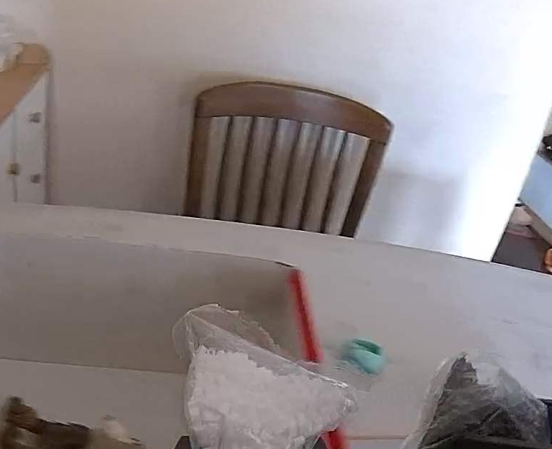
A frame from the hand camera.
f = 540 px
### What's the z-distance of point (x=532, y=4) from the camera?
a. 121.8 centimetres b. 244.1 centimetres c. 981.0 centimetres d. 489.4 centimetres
a

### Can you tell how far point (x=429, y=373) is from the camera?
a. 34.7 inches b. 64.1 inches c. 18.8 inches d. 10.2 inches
c

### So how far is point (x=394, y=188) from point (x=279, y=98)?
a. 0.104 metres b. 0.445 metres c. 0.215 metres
b

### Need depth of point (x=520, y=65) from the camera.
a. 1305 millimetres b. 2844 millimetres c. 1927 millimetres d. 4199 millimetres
a

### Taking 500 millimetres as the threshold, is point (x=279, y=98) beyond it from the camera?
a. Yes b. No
a

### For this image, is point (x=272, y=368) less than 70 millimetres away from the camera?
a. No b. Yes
a

